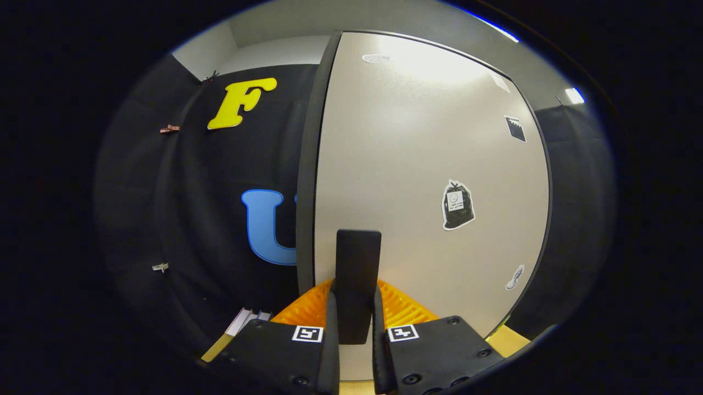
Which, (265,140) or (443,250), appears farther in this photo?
(265,140)

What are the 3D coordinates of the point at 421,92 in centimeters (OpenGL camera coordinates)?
(7.2, 14.1, -15.0)

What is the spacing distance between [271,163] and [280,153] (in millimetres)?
54

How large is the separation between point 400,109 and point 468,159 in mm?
90

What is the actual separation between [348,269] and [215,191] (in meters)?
0.675

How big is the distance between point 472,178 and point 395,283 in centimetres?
14.1

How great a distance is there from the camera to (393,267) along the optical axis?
15.0 cm

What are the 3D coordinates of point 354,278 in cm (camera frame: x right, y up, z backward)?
(-0.1, -5.7, -11.2)

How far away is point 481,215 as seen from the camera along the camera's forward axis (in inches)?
6.14

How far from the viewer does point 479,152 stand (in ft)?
0.509

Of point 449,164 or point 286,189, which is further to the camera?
point 286,189

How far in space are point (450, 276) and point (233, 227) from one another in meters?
0.672

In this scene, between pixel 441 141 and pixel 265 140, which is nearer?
pixel 441 141

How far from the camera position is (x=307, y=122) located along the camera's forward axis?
14.7 centimetres

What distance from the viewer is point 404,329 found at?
0.210 ft

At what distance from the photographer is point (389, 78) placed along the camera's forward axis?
14.8 centimetres

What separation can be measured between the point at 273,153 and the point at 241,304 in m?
0.721

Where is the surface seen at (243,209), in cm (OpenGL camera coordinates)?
(-40.3, -1.9, -55.8)

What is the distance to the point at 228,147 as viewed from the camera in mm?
535

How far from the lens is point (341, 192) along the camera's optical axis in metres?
0.146

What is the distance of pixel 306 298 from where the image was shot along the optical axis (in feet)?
0.351
